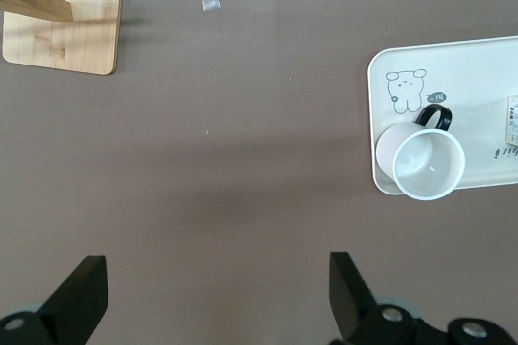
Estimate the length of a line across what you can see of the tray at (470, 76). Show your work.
Physical size ≈ 21.9 cm
Opposite edges: (457, 42), (471, 186)
Size in the image = √((471 − 457)² + (186 − 42)²) = 145 px
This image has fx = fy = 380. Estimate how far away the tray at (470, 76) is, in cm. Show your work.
Distance from the camera = focal length × physical size / size in the image = 380 × 21.9 / 145 = 57.4 cm
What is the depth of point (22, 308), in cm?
60.3
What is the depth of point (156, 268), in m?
0.59
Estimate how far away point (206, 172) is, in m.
0.57
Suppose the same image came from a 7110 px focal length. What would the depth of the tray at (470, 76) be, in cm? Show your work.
Distance from the camera = focal length × physical size / size in the image = 7110 × 21.9 / 145 = 1073.9 cm
